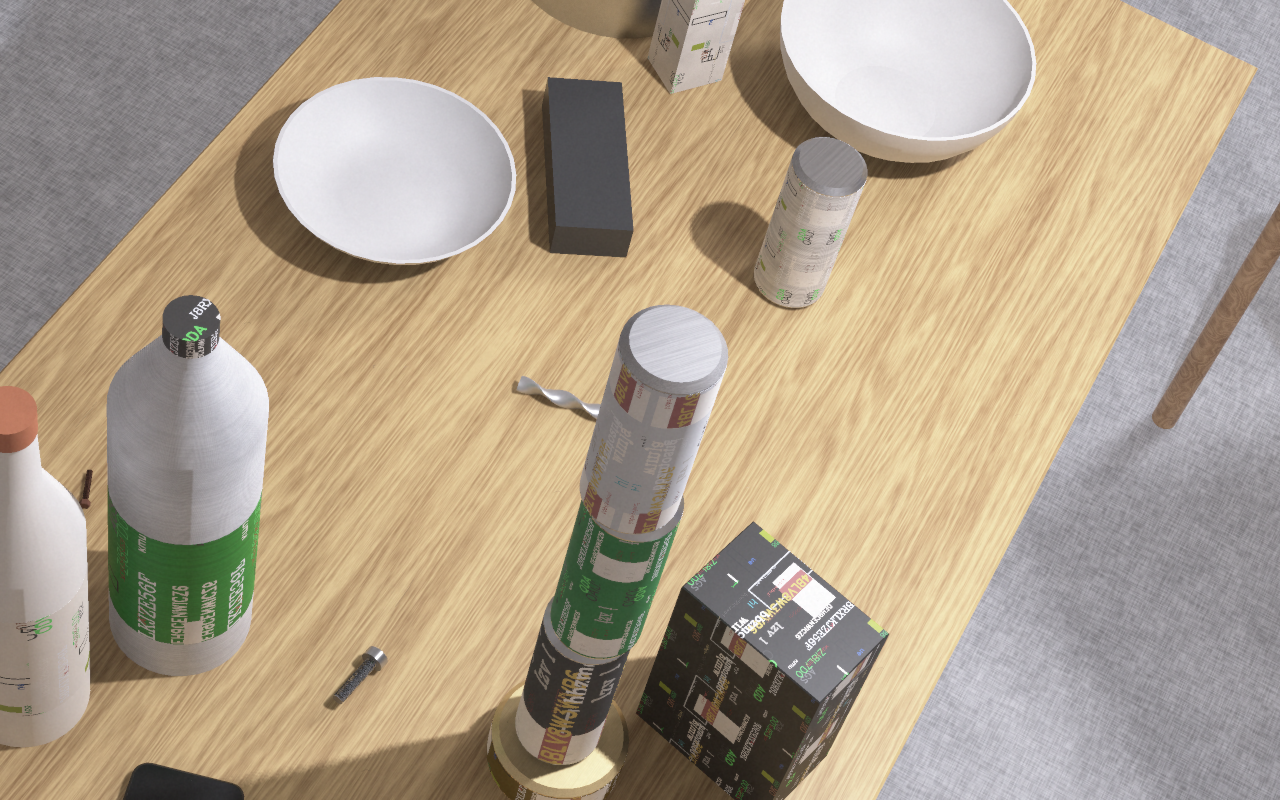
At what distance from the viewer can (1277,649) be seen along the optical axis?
2558mm

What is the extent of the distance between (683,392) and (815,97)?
677 millimetres

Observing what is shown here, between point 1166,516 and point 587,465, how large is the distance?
1529 mm

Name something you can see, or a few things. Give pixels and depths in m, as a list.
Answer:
- bolt [86,490]: 1.552 m
- box [758,668]: 1.400 m

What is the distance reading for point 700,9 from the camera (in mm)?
1775

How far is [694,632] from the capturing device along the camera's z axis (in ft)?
4.676

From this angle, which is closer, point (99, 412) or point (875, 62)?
point (99, 412)

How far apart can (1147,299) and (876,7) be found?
1.018 meters

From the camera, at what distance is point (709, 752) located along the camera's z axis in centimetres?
149.6

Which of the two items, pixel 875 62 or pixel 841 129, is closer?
pixel 841 129

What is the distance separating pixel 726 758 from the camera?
1486mm

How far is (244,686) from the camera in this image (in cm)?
149.7

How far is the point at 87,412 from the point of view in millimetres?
1592

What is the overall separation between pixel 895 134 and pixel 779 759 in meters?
0.525

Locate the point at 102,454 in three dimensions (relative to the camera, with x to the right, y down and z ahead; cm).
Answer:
(-35.0, 3.6, 157.5)

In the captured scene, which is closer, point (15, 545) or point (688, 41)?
point (15, 545)

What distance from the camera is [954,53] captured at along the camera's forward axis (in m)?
1.893

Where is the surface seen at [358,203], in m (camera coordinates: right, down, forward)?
(-0.201, -0.140, 1.727)
